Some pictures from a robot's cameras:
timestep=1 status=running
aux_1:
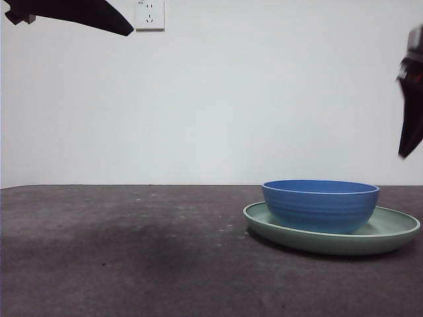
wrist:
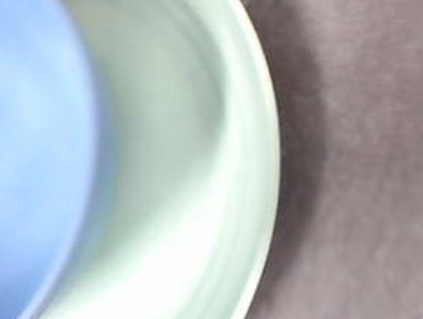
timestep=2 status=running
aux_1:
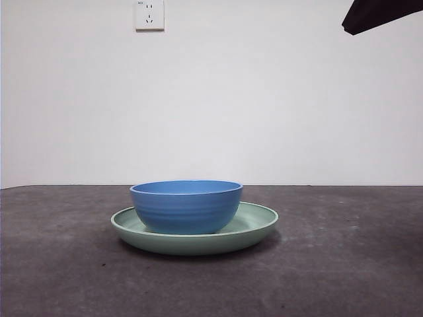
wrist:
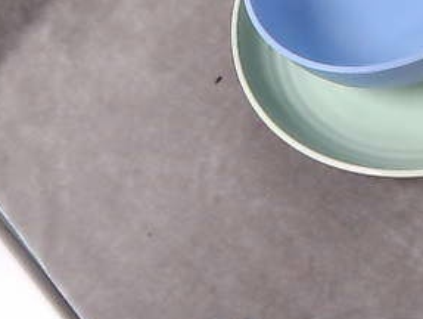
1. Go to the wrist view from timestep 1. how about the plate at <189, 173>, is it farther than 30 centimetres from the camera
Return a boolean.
false
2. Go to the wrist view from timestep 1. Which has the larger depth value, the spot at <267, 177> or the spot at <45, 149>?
the spot at <45, 149>
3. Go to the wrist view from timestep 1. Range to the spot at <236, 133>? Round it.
around 21 centimetres
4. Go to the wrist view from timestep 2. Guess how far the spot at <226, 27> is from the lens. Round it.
around 40 centimetres
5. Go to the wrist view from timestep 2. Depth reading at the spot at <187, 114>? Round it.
around 39 centimetres
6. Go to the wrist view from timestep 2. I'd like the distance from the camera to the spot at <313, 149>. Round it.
around 32 centimetres
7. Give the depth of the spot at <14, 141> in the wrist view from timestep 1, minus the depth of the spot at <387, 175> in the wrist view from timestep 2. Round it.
-6 centimetres
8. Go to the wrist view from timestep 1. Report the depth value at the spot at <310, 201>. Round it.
around 21 centimetres
